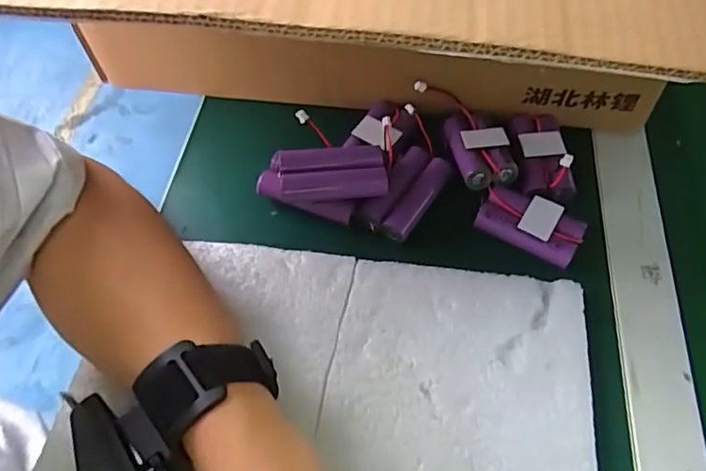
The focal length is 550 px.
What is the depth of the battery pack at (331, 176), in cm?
35.2
